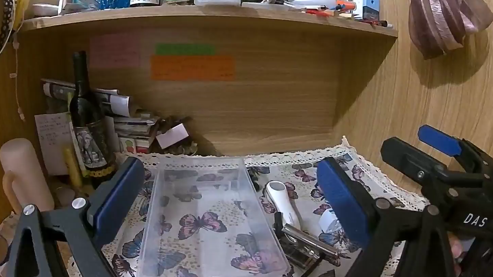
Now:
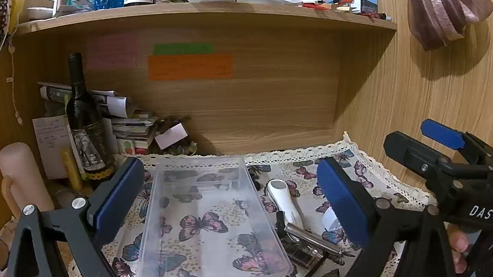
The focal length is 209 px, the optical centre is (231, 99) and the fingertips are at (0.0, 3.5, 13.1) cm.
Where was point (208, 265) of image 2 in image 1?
[207, 264]
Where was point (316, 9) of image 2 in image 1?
[319, 15]
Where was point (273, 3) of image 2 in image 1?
[277, 9]
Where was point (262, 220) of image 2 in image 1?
[261, 221]
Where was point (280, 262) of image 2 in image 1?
[278, 262]
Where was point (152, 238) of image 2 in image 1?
[152, 236]
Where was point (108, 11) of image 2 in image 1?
[114, 11]
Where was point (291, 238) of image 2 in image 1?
[288, 239]
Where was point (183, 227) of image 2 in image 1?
[183, 225]
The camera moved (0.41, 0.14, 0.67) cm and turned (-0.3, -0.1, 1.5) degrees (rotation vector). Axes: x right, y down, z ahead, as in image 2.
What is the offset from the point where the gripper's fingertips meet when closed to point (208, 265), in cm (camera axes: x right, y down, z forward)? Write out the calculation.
In image 1: (207, 264)
Lens distortion: too large to triangulate
Depth by eye: about 21.9 cm
Right of the camera: about -3.1 cm
Down from the camera: about 23.0 cm
Offset = (right, down, depth) - fingertips = (-3.1, 23.0, 21.9) - (0.0, 3.5, 13.1) = (-3.1, 19.5, 8.8) cm
Is that point where the fingertips would close? no
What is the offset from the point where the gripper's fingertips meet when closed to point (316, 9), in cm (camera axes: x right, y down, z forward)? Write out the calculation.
In image 1: (319, 15)
Lens distortion: too large to triangulate
Depth by eye: about 28.5 cm
Right of the camera: about 13.2 cm
Down from the camera: about -14.0 cm
Offset = (right, down, depth) - fingertips = (13.2, -14.0, 28.5) - (0.0, 3.5, 13.1) = (13.2, -17.5, 15.4) cm
Is that point where the fingertips would close? no
